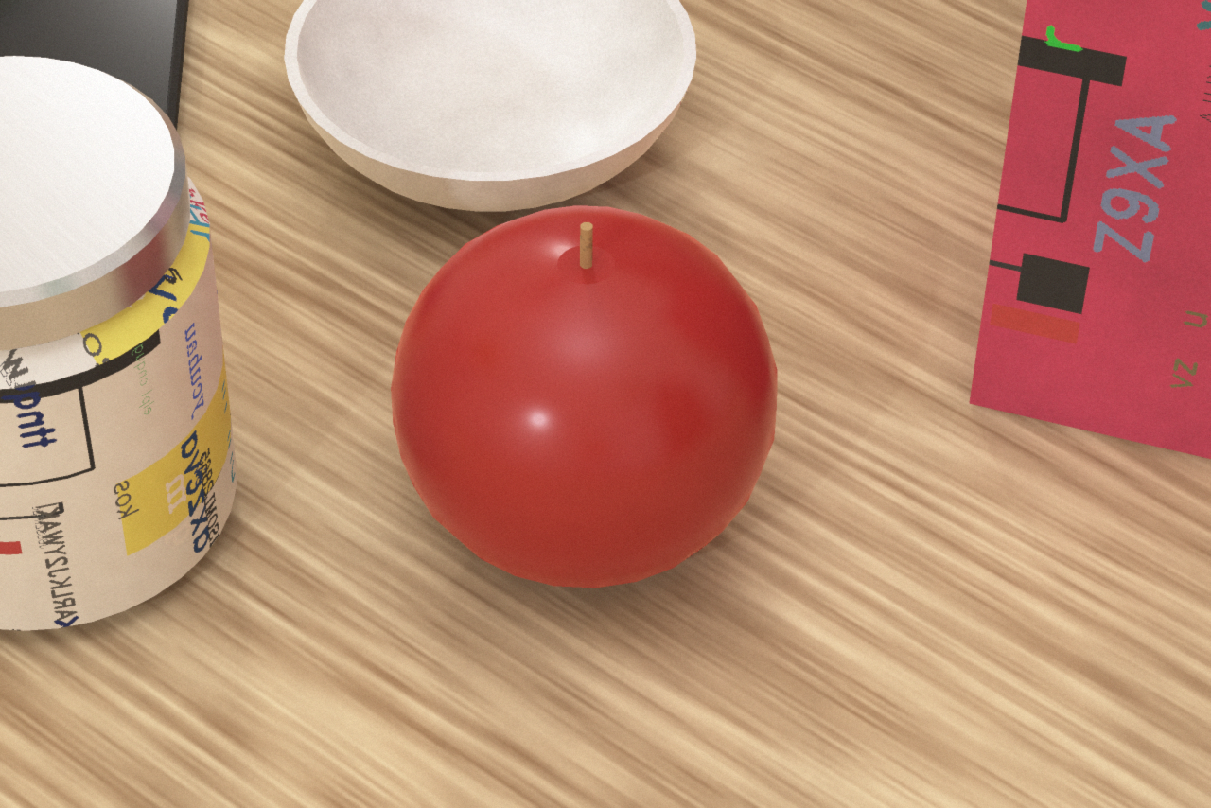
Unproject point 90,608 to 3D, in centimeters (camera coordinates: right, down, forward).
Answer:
(-10.6, 4.2, 60.3)

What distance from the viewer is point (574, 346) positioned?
22.55 inches

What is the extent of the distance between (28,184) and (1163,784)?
25.4 centimetres

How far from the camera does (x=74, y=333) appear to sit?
0.555 meters

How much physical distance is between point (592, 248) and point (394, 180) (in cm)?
10.5

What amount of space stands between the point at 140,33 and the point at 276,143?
0.050 metres

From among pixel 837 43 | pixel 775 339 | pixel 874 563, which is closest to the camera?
pixel 874 563

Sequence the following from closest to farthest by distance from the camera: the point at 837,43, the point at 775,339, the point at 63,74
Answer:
1. the point at 63,74
2. the point at 775,339
3. the point at 837,43

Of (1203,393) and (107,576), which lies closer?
(107,576)

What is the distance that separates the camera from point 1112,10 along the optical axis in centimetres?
57.7

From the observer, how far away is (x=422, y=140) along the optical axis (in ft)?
2.360

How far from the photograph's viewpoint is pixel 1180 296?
0.621 m

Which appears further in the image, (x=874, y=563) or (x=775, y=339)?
(x=775, y=339)

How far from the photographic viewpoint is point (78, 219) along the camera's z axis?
1.833 ft

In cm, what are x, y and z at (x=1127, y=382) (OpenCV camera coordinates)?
(11.5, -0.5, 64.2)

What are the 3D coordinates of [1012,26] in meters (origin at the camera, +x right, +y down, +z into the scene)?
(0.106, -0.098, 0.761)

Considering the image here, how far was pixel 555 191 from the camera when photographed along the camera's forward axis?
68.0cm

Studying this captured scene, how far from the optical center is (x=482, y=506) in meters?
0.584

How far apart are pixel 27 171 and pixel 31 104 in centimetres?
2.1

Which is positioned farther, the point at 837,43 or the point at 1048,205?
the point at 837,43

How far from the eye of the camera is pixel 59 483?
57.5cm

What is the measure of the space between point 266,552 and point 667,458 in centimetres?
10.2

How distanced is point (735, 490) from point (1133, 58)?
0.118 m
